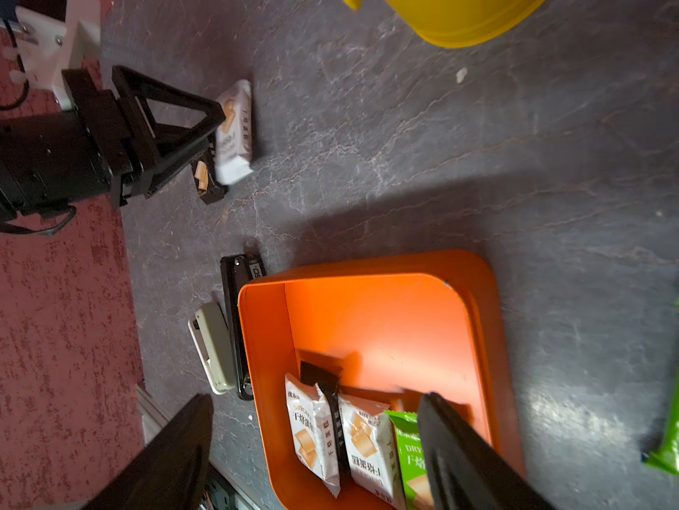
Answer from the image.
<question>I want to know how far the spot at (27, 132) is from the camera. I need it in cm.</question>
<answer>15.7 cm</answer>
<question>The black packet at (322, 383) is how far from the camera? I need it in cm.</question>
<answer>25.9 cm</answer>
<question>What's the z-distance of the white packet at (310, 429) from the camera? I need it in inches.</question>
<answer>9.7 in</answer>
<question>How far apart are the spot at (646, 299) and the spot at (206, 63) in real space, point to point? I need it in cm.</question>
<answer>41.0 cm</answer>
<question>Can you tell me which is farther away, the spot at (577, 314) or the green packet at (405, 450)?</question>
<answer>the green packet at (405, 450)</answer>
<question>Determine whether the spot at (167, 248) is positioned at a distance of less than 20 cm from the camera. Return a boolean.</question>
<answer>false</answer>
